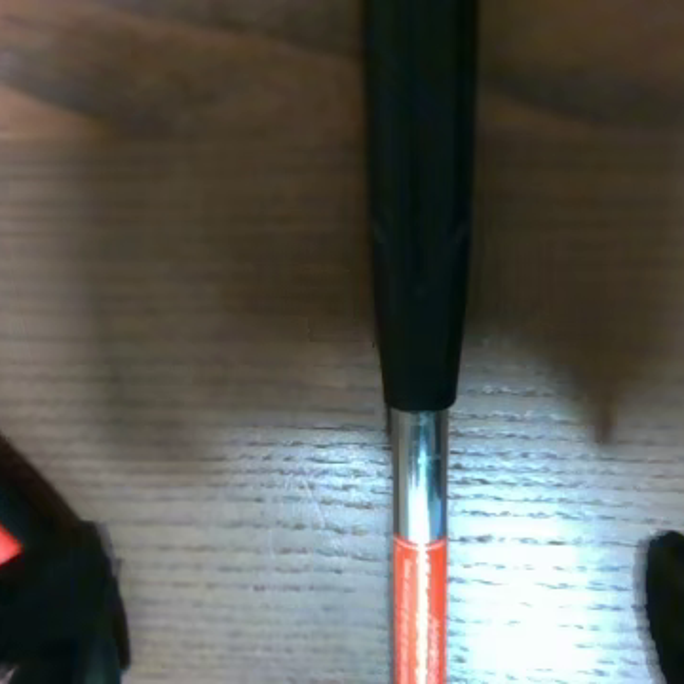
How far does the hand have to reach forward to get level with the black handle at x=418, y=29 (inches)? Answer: 0.9
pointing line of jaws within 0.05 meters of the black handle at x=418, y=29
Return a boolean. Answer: false
